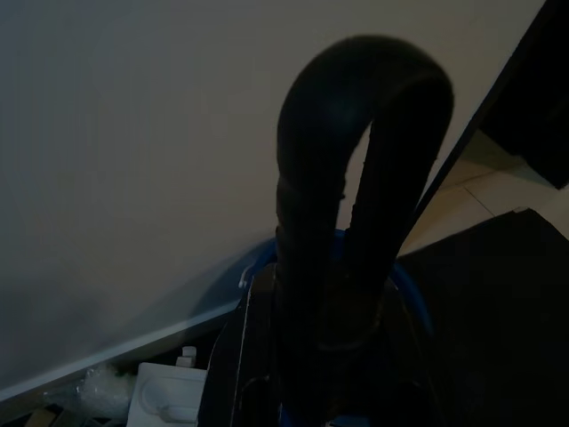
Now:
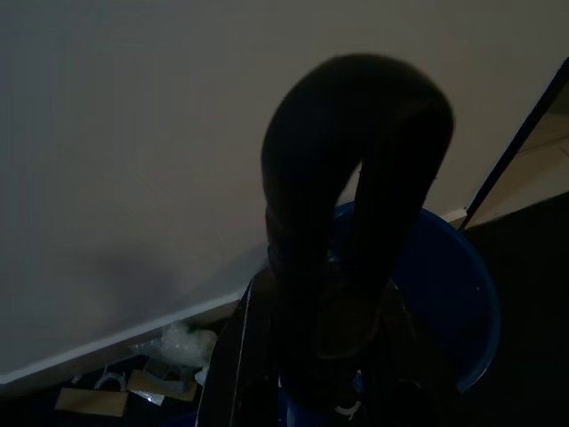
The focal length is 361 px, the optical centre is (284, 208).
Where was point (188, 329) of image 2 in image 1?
[117, 372]
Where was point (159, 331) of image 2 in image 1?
[82, 373]
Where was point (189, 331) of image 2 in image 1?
[118, 374]
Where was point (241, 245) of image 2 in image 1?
[184, 274]
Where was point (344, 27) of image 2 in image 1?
[307, 63]
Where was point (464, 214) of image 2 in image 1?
hidden
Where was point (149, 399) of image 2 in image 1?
out of view
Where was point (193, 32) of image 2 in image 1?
[162, 50]
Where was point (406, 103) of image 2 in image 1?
on the gripper
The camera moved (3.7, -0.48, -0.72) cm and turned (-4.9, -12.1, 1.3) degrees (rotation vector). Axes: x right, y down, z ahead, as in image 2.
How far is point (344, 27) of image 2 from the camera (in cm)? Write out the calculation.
Match in image 1: (307, 63)
Lens distortion: small
With the camera's turn undone = (307, 63) rotated by (4.9, 12.1, -1.3) degrees = (384, 18)
Parallax in x = 384 - 344 = 40 px
Pixels from centre = 384 - 284 = 100 px
Depth = (focal length × move right - pixels from centre × move ahead) / parallax = (361 × 3.7 - 100 × (-0.72)) / 40 = (1335.7 - (-72)) / 40 = 1407.7 / 40 = 35.2 cm
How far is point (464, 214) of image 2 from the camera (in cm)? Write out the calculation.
Match in image 1: hidden, so can't triangulate
Depth by eye ≈ 79.6 cm
